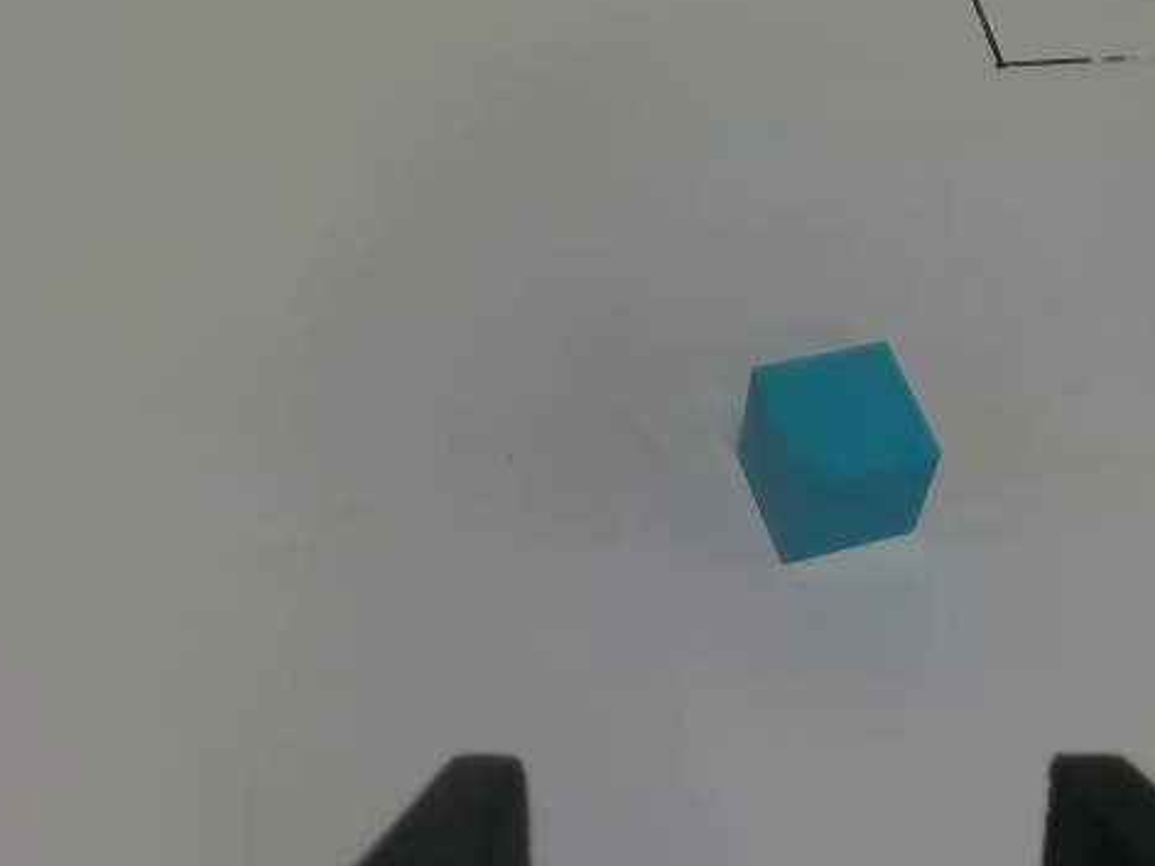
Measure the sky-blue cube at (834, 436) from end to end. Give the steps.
Actual span ≈ 5.3 cm
Edges: (814, 355), (862, 543)
Span in the image = √((862 - 814)² + (543 - 355)²) = 194 px
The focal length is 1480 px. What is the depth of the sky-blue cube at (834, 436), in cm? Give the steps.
Distance from the camera = focal length · actual span / span in the image = 1480 · 5.3 / 194 = 40.4 cm
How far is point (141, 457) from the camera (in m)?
0.403
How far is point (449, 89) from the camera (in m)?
0.507
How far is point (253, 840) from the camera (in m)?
0.342
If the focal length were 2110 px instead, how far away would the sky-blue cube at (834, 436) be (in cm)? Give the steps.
Distance from the camera = focal length · actual span / span in the image = 2110 · 5.3 / 194 = 57.6 cm
